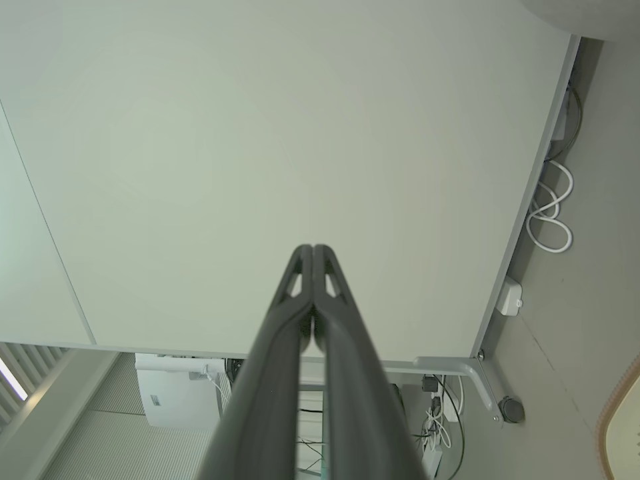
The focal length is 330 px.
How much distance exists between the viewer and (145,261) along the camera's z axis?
828mm

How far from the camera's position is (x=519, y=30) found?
56.1 cm

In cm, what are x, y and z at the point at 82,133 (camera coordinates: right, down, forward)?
(-50.2, -22.6, 66.5)

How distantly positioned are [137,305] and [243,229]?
0.412m

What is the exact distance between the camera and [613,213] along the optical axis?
0.568 m

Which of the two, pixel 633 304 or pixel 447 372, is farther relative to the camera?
pixel 447 372

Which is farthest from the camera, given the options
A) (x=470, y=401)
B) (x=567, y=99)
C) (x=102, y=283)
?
(x=470, y=401)

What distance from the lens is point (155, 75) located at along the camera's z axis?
0.610 metres

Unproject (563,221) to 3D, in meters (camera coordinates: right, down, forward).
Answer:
(0.528, -0.040, 0.695)

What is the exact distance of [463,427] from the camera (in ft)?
3.854

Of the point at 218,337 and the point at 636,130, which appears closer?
the point at 636,130

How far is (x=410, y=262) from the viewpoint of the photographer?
809 mm

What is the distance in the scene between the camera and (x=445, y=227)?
2.484 ft

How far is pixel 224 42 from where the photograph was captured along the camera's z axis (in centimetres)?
58.3

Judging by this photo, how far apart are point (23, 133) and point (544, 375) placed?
50.50 inches

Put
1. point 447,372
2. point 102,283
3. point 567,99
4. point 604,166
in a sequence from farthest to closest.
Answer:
point 447,372, point 102,283, point 567,99, point 604,166

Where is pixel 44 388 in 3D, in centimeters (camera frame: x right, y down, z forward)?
(-209.4, 112.9, 236.1)

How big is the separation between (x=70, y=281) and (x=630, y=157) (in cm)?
128.1

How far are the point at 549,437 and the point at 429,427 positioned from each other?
0.803 metres

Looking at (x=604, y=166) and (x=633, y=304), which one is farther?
(x=604, y=166)

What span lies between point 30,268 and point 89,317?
0.672 ft

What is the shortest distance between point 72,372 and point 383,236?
9.356 ft

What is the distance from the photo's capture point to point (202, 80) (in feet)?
2.016
